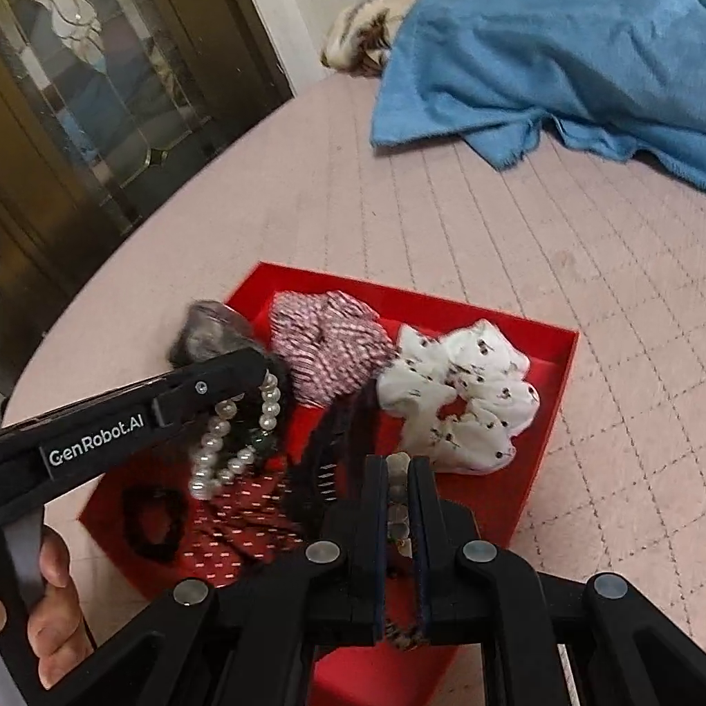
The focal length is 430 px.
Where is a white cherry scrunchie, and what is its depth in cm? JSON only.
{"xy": [475, 364], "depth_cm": 21.9}
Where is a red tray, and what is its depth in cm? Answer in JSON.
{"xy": [368, 698], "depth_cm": 15.6}
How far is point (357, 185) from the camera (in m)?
0.410
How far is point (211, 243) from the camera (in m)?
0.426
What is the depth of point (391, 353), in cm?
24.2
